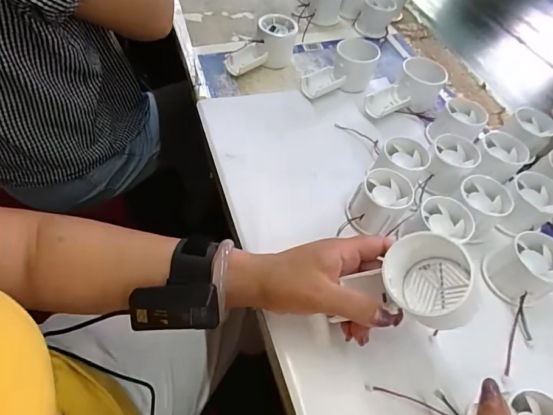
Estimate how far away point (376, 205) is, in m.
0.386
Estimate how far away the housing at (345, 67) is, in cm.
54.1
